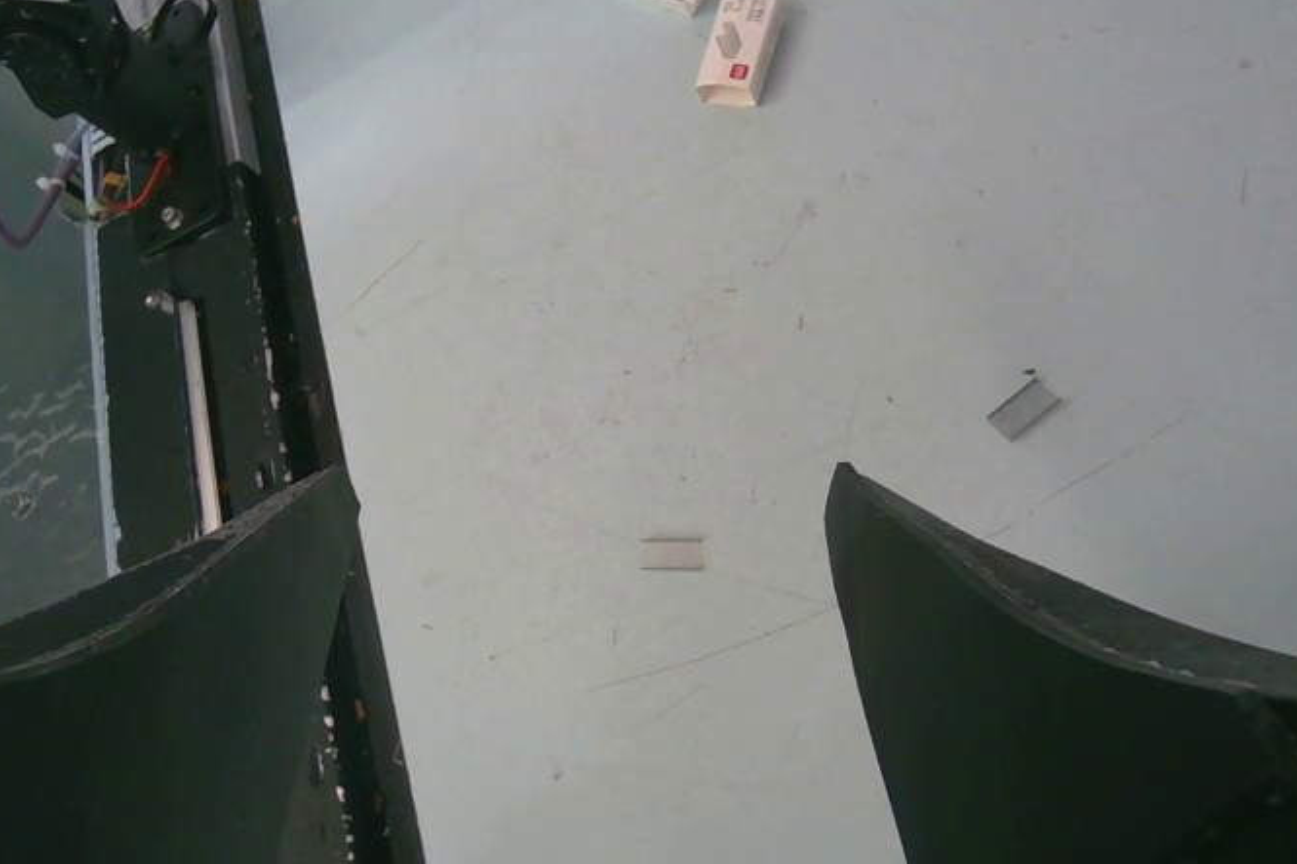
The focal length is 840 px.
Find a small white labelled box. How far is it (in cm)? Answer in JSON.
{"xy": [746, 30], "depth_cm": 41.9}
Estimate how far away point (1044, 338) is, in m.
0.347
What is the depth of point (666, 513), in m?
0.380
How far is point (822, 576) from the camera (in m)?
0.349
